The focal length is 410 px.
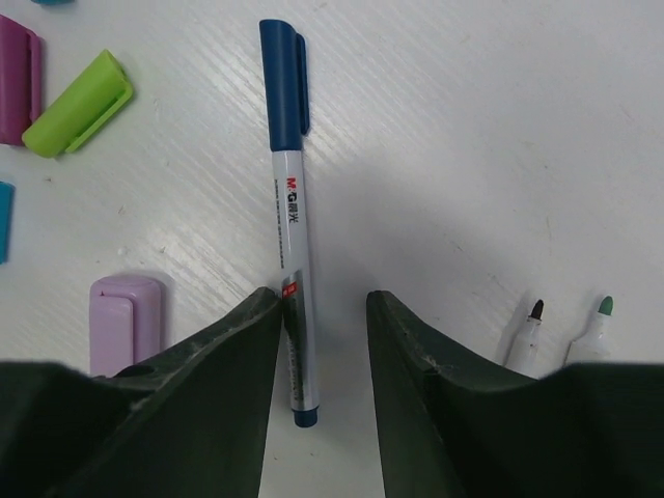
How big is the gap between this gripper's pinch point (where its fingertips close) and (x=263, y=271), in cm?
2.4

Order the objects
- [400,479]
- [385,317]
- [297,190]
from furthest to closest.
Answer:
[297,190], [385,317], [400,479]

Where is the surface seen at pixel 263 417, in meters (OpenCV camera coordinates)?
(-0.018, 0.047, 0.112)

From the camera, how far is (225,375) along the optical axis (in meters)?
0.075

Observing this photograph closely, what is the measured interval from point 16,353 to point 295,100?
0.141 m

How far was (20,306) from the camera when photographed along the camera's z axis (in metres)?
0.151

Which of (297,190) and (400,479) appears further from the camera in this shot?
(297,190)

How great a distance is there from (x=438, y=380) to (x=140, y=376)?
1.93 inches

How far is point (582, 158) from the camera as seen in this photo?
143mm

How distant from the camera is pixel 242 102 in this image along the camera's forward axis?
0.464ft

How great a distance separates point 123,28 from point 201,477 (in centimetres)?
14.2

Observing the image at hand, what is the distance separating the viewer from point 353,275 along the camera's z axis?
149 millimetres

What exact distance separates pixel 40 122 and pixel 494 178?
6.15 inches

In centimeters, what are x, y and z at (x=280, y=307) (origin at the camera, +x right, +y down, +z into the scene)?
(-1.7, 2.2, 14.3)

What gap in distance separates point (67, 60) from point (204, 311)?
0.100 meters

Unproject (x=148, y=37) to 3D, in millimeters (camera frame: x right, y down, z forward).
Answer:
(-62, -72, 139)

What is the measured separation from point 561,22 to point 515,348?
11.5cm

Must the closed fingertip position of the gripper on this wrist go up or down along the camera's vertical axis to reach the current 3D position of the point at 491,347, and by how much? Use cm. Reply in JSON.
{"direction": "down", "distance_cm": 1.9}

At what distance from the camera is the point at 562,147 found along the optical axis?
0.143m

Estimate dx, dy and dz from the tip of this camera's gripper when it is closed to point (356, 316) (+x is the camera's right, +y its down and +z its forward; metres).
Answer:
(0.012, 0.008, 0.002)

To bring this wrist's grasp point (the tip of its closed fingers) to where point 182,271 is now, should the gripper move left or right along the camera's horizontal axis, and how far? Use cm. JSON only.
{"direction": "left", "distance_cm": 5.2}

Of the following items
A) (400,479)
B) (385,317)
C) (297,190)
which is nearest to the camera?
(400,479)

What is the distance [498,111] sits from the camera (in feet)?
0.464

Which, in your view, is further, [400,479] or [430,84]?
[430,84]

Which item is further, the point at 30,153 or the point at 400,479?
the point at 30,153

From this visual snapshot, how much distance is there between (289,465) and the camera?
0.159 metres

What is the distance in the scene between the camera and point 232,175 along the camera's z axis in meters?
0.145
